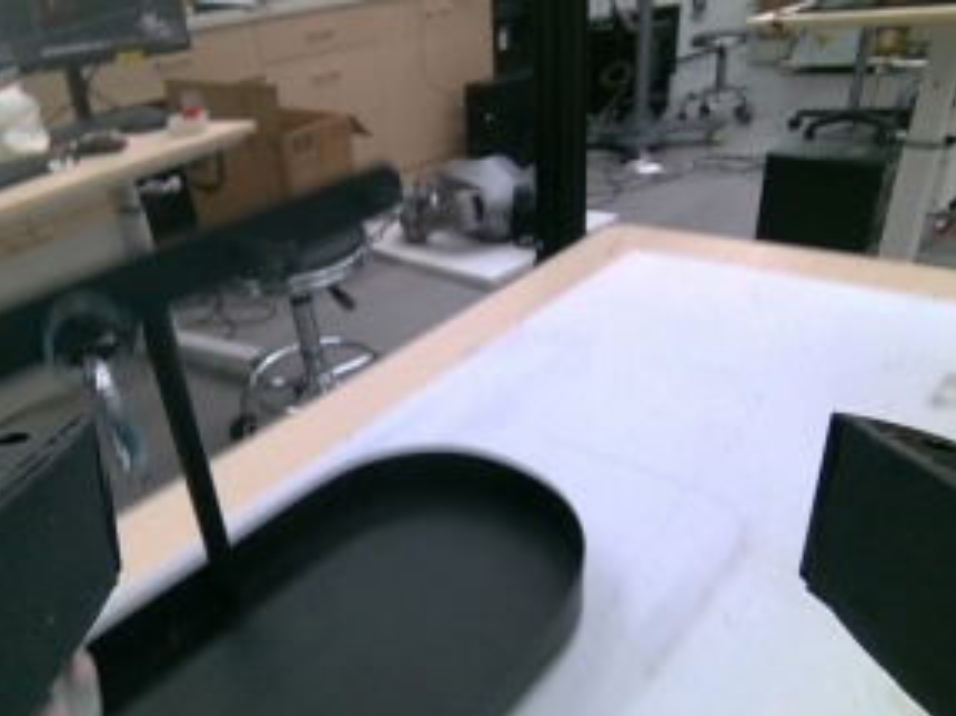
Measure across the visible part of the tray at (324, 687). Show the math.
True span: about 20.1 cm
Opposite edges: (120, 622), (569, 627)
Apparent span = sqrt((569 - 120)^2 + (627 - 622)^2) = 449 px
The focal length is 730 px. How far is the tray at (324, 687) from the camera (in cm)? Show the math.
Distance from the camera = focal length * true span / apparent span = 730 * 20.1 / 449 = 32.7 cm
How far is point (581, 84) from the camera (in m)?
1.412
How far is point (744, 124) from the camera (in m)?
3.636
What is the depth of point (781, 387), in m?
0.481
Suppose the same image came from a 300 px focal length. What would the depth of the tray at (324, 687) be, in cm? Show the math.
Distance from the camera = focal length * true span / apparent span = 300 * 20.1 / 449 = 13.4 cm
